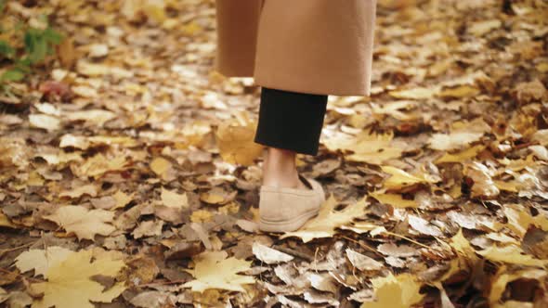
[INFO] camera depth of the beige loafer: 1070 millimeters
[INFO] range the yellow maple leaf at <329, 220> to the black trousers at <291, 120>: 225 millimeters
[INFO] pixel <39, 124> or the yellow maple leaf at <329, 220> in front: the yellow maple leaf at <329, 220>
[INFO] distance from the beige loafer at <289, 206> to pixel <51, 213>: 493 millimeters
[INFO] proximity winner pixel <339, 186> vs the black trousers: the black trousers
